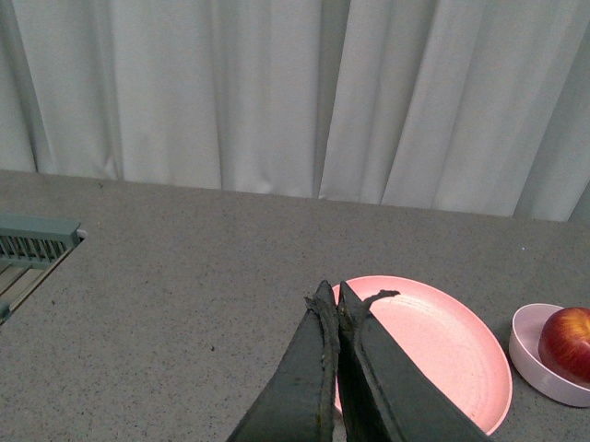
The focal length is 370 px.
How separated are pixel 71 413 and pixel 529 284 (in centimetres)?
62.2

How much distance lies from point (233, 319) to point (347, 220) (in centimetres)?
30.6

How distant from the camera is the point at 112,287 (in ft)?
1.645

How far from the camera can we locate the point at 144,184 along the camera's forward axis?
0.755 meters

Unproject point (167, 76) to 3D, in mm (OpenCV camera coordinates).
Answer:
(-223, -262, 641)

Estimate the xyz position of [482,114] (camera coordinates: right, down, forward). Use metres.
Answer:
(0.325, -0.193, 0.631)

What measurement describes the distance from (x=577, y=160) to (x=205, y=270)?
0.686 metres

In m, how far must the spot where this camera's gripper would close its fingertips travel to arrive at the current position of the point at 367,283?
0.410

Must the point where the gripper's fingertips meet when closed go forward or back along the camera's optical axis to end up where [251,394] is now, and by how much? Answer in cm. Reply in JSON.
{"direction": "forward", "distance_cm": 28.0}

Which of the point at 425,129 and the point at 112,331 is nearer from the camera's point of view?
the point at 112,331

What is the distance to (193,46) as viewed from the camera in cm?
61.0

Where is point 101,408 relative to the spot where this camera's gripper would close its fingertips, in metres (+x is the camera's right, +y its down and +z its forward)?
(-0.201, 0.162, 0.260)

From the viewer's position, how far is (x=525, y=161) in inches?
26.58

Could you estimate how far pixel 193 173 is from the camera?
2.440 feet

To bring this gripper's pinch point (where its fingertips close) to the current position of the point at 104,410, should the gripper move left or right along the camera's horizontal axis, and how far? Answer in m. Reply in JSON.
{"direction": "left", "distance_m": 0.198}

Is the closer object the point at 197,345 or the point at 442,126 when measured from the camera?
the point at 197,345

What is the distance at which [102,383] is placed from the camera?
0.383 meters

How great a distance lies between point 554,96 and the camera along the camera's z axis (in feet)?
1.993

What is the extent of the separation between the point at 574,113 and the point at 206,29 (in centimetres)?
64.3

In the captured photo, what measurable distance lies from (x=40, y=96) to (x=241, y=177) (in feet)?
1.293

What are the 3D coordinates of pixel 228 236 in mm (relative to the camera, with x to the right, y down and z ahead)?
(-111, 16, 617)

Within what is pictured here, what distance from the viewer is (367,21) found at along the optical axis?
560 millimetres

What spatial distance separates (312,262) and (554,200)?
0.514m

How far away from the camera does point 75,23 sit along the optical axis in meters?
0.616

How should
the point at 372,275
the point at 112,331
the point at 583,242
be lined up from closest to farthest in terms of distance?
the point at 112,331, the point at 372,275, the point at 583,242

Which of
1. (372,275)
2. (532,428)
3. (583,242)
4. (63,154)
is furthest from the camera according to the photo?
(63,154)

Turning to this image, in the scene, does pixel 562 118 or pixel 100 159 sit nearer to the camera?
pixel 562 118
